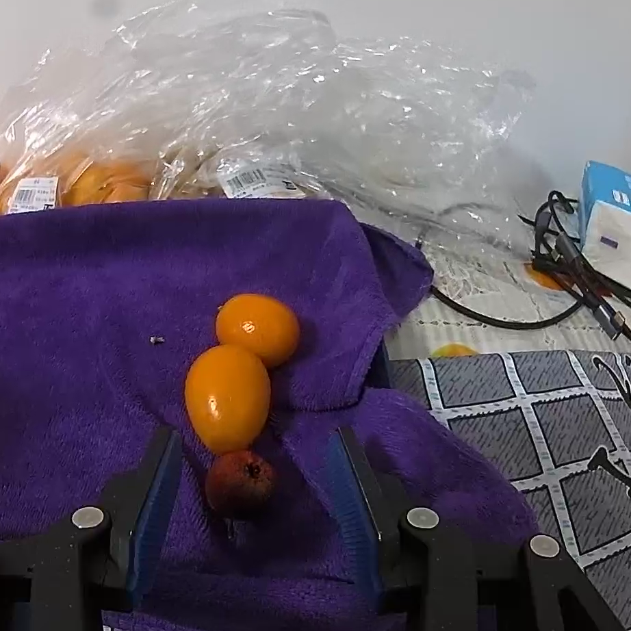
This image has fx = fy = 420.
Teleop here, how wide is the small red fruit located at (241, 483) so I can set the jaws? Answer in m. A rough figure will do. about 0.02m
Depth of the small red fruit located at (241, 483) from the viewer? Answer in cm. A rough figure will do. about 13cm
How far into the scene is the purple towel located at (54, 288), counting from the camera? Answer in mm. about 233mm
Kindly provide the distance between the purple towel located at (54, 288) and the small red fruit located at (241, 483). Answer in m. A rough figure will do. about 0.17m
